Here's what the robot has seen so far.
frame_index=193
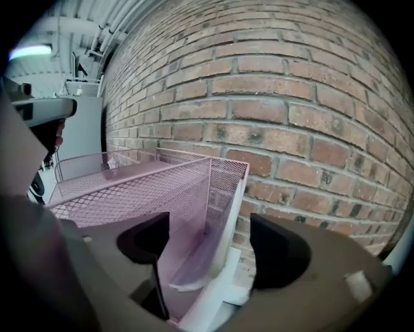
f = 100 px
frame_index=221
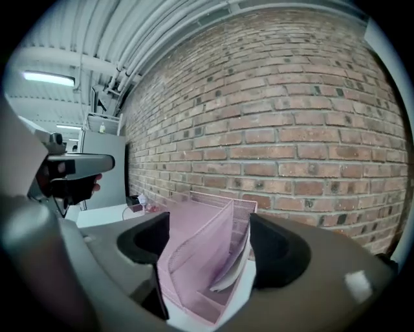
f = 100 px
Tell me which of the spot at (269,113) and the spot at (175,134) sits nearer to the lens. spot at (269,113)
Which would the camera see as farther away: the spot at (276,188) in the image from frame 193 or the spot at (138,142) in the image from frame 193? spot at (138,142) in the image from frame 193
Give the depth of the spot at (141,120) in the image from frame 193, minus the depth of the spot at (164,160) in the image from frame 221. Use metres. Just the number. -0.239
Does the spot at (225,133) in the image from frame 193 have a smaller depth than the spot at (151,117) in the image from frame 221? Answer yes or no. yes
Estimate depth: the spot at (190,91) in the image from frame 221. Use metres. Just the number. 0.493
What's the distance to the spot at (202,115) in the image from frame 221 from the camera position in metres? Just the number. 0.448
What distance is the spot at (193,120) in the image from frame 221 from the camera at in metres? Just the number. 0.481
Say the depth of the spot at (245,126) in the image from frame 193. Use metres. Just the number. 0.195
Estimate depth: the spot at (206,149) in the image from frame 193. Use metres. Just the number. 0.251
